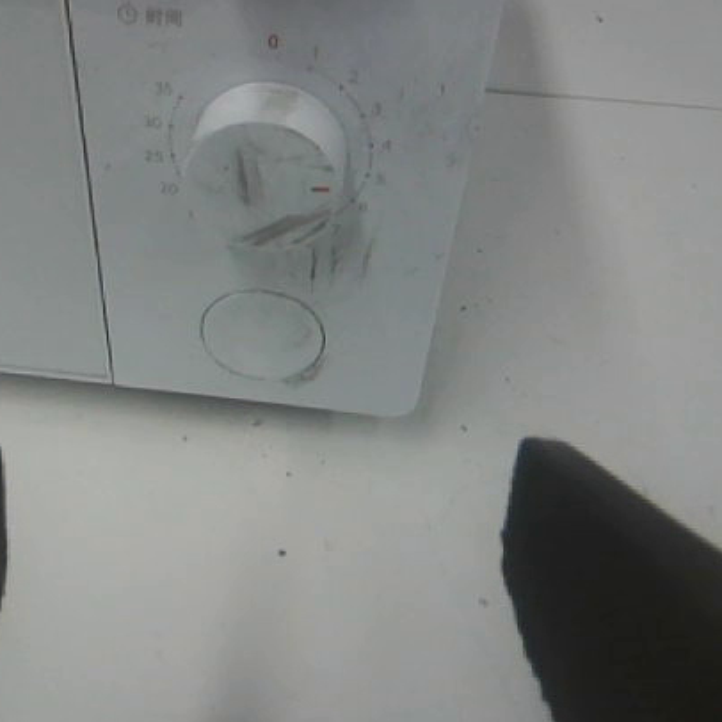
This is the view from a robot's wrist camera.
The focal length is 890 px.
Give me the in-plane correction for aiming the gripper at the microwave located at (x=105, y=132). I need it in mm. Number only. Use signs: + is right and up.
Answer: (-35, +28)
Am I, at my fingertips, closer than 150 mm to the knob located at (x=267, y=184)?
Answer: yes
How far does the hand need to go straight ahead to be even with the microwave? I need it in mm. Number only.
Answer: 113
